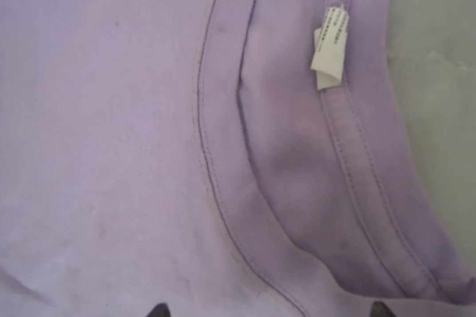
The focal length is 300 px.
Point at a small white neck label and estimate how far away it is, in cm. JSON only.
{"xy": [330, 51], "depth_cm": 12.5}
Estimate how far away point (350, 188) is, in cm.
12.0
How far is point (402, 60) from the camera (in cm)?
12.0
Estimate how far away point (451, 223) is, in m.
0.111
